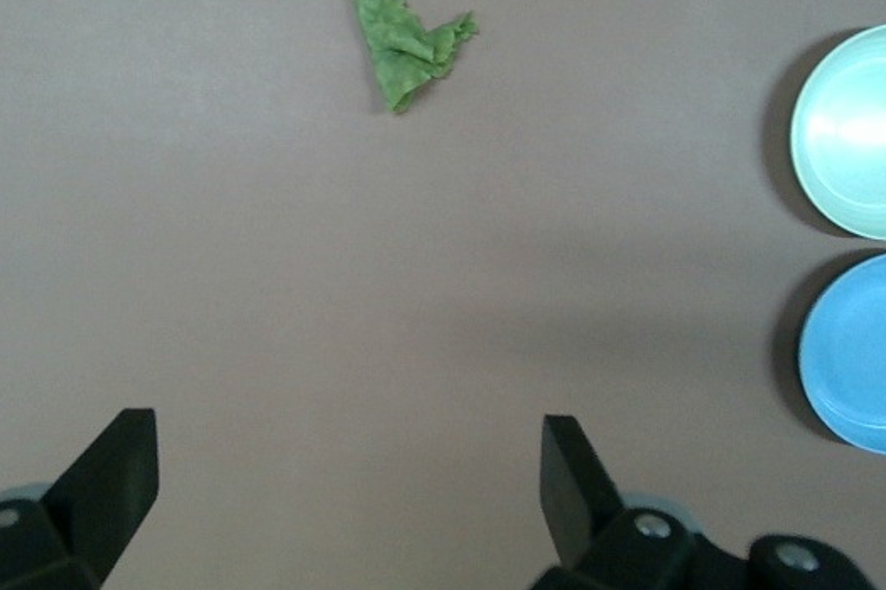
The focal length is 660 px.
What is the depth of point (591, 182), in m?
0.62
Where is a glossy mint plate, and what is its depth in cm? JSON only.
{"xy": [861, 108], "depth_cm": 61.0}
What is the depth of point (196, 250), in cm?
63.0
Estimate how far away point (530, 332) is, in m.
0.64
